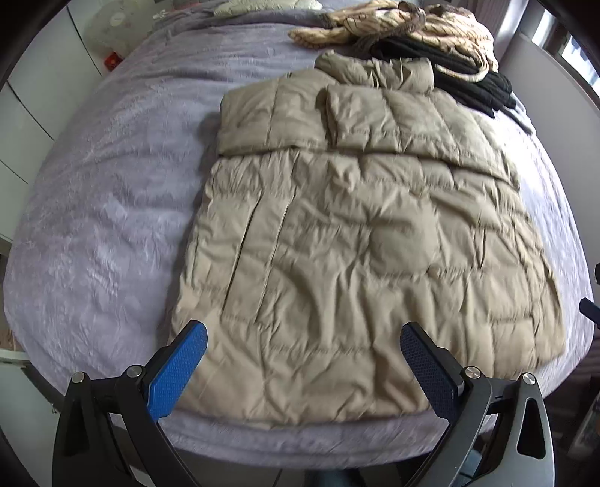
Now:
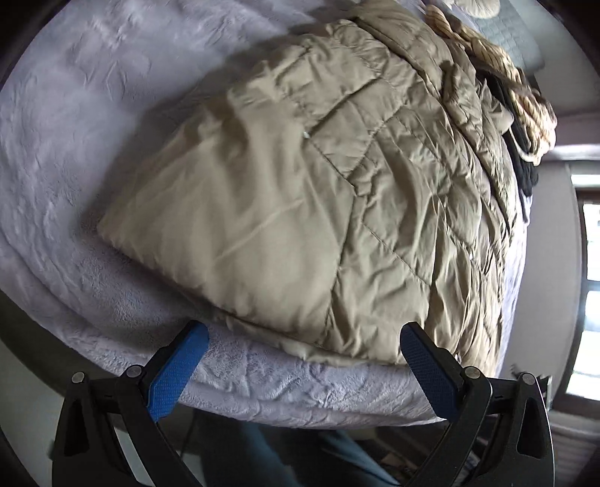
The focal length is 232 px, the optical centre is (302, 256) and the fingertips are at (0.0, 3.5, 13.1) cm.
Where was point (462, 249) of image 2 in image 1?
[409, 285]
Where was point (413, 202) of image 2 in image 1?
[313, 301]
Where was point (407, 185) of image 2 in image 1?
[306, 289]
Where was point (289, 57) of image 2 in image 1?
[190, 261]
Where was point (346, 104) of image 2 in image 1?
[240, 259]
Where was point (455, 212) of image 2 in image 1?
[381, 261]
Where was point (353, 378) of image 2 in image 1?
[329, 432]
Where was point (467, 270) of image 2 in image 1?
[420, 303]
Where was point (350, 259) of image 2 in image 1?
[269, 373]
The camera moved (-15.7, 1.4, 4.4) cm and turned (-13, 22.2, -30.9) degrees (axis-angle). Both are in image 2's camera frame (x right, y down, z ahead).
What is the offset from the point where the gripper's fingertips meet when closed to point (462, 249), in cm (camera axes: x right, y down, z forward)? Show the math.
Same point in image 1: (409, 285)
Lens distortion: too large to triangulate
Depth ≈ 19.2 cm
Right of the camera ≈ 16.0 cm
Down from the camera ≈ -0.6 cm
From the fingertips = (right, down, depth) - fingertips = (16.0, -0.6, 19.2) - (0.0, 3.5, 13.1) = (16.0, -4.1, 6.1) cm
Would closing now pinch that exact spot? no
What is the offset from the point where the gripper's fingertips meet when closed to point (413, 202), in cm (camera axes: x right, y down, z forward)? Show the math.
Same point in image 1: (313, 301)
Lens distortion: significant, but it mostly cancels in the depth
With the camera's turn undone = (313, 301) rotated by (13, -22.2, 30.9) degrees = (212, 225)
Parallax in x = 212 - 413 = -201 px
Pixels from centre = 212 - 302 = -90 px
Depth = (focal length × move right - pixels from centre × move ahead) / parallax = (232 × (-15.7) - (-90) × 4.4) / (-201) = (-3642.4 - (-396)) / (-201) = -3246.4 / (-201) = 16.2 cm
Right of the camera ≈ 8.7 cm
Down from the camera ≈ -4.1 cm
From the fingertips = (right, down, depth) - fingertips = (8.7, -4.1, 16.2) - (0.0, 3.5, 13.1) = (8.7, -7.6, 3.1) cm
Would closing now pinch that exact spot? no
